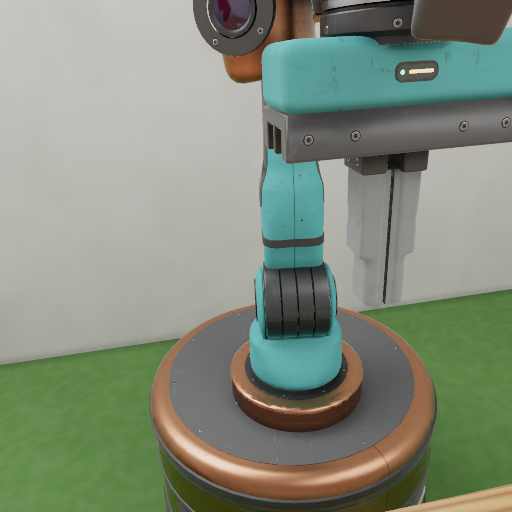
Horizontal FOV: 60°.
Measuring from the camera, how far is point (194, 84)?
1.474 m

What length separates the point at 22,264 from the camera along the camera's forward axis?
5.264 ft

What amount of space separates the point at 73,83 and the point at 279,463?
4.176ft

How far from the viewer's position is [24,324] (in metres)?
1.696

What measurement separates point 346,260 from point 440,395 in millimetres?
626

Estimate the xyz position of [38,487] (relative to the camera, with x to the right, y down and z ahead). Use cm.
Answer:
(-59.8, 63.6, 122.5)

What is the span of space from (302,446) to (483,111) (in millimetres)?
681

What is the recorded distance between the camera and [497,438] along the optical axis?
1.294m

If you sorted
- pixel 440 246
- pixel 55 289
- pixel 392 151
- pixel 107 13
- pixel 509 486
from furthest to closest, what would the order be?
pixel 440 246 → pixel 55 289 → pixel 107 13 → pixel 509 486 → pixel 392 151

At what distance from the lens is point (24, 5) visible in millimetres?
1305

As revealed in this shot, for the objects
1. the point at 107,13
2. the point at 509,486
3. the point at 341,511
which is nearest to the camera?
the point at 509,486

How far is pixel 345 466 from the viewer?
71.7 cm

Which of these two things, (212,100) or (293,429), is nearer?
(293,429)

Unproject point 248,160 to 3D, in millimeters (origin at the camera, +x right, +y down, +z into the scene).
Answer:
(-27, -344, 1607)

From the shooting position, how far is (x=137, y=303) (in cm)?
174.8

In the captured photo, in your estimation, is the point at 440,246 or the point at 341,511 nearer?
the point at 341,511

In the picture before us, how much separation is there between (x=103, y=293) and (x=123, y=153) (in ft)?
1.782

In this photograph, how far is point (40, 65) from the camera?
54.02 inches

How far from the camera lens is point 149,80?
1.444m

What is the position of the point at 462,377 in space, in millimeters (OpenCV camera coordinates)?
(712, 419, 1539)

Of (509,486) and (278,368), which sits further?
(278,368)

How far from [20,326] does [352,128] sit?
5.920 ft

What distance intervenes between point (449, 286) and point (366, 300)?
6.353 feet
